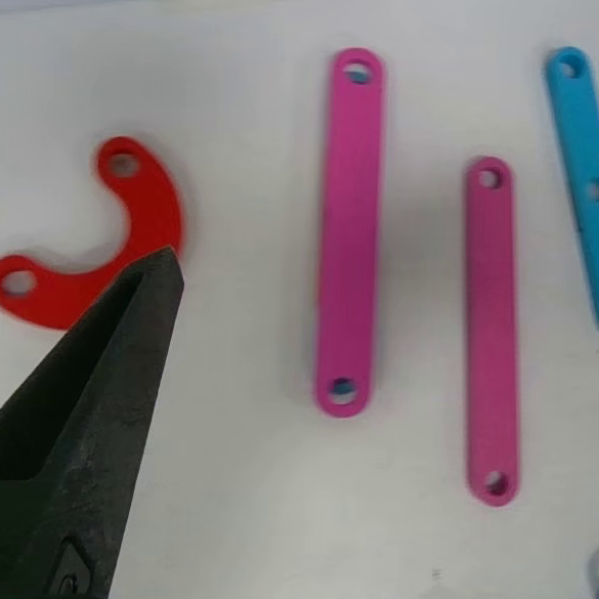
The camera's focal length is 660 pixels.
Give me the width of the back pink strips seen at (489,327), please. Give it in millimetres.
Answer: 19 mm
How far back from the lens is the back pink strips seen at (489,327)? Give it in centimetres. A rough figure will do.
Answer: 24 cm
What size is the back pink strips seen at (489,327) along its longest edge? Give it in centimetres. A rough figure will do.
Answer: 13 cm
